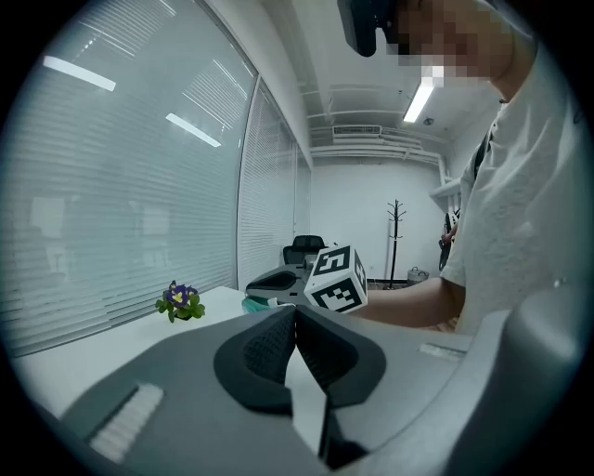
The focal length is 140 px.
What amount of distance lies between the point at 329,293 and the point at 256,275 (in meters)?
0.938

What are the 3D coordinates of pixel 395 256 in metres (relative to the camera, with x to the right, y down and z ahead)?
(2.008, 0.383, 2.462)

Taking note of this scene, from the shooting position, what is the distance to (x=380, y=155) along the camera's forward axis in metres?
2.274

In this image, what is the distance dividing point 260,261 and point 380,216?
2.569 metres

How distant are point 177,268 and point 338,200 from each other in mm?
2815

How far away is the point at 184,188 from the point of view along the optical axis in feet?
1.489

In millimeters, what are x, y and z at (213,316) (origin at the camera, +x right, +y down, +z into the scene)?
(-270, 261, 386)

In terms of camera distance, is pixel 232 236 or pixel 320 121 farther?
pixel 320 121

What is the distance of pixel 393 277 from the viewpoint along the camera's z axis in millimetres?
2384

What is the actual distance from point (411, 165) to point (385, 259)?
7.192 ft

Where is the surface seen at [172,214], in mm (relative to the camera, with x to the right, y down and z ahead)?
(-461, -85, 418)

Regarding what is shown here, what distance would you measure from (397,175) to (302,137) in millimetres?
2162

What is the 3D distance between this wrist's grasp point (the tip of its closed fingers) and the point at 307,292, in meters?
0.053

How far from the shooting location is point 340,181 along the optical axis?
2765 millimetres

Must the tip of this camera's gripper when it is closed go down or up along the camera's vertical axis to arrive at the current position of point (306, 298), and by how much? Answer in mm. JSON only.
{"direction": "down", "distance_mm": 33}

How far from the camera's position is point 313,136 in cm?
261.2

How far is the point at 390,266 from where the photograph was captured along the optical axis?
2.490m

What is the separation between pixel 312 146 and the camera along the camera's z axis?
8.591ft

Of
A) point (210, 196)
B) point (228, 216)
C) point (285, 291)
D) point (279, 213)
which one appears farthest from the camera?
point (279, 213)

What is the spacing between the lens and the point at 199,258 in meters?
0.550

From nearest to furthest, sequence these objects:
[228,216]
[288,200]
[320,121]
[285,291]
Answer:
[285,291], [228,216], [288,200], [320,121]

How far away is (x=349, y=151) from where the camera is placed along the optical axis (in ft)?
7.724

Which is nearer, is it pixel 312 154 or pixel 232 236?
pixel 232 236

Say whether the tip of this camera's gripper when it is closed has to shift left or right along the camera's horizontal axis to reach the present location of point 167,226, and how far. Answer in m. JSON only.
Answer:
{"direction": "left", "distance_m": 0.476}

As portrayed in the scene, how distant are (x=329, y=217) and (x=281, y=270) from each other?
2677mm

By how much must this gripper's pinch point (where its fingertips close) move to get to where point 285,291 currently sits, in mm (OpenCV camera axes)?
(-25, 32, 102)

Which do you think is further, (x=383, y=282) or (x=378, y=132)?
(x=383, y=282)
